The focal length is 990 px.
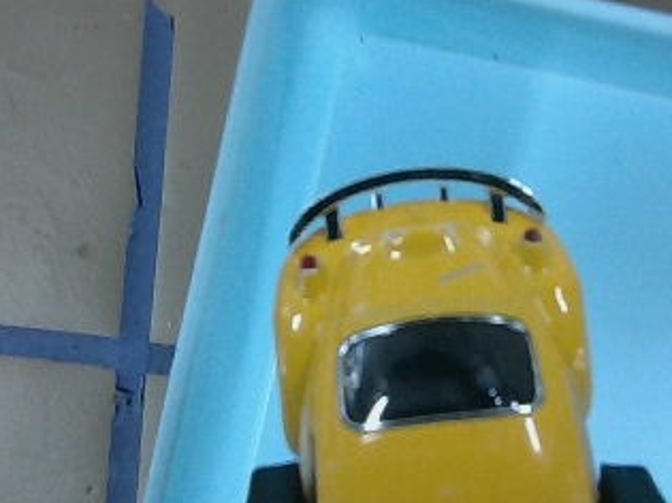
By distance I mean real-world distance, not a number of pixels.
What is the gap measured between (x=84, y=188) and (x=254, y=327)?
3.14 inches

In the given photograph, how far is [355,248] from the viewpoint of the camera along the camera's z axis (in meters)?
0.16

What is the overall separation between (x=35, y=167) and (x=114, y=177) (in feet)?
0.09

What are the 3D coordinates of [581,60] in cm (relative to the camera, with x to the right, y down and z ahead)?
(6.9, -5.3, 27.0)

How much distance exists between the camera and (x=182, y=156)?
1.034 ft

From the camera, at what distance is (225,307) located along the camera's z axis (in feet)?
0.79

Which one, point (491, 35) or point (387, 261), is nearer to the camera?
point (387, 261)

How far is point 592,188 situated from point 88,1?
16.9cm

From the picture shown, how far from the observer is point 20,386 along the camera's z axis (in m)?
0.33

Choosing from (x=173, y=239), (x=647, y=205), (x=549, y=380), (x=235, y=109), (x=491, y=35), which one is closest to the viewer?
(x=549, y=380)

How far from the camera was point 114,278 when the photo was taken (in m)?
0.32

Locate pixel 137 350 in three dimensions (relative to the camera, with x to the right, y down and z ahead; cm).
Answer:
(-6.4, 3.2, 32.6)

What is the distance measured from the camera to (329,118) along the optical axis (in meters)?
0.30

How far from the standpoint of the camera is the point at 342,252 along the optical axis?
0.515 feet

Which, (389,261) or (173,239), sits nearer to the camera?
(389,261)

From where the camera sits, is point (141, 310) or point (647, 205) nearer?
point (647, 205)

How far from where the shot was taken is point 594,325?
305mm

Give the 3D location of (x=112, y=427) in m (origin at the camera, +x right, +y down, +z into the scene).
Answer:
(-0.073, 0.057, 0.332)

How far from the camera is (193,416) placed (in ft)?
0.78

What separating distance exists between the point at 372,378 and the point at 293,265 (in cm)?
2.7

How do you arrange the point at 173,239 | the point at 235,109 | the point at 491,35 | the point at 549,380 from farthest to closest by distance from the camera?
the point at 173,239 > the point at 491,35 > the point at 235,109 > the point at 549,380

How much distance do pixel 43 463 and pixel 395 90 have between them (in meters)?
0.17

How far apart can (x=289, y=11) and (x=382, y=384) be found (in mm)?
103
